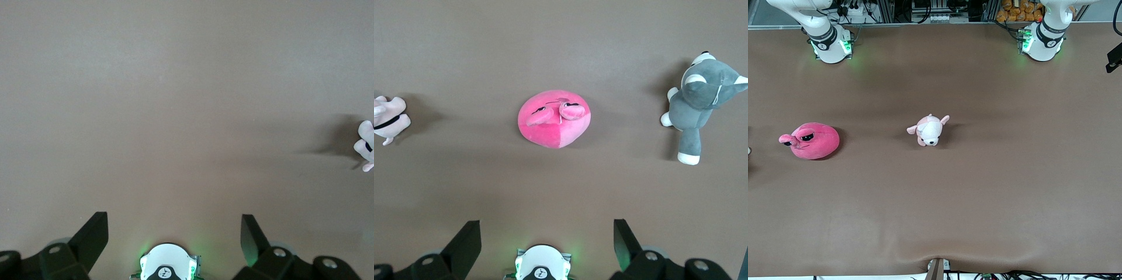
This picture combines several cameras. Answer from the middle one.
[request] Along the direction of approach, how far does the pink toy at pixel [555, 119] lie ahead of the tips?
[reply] 36.6 cm
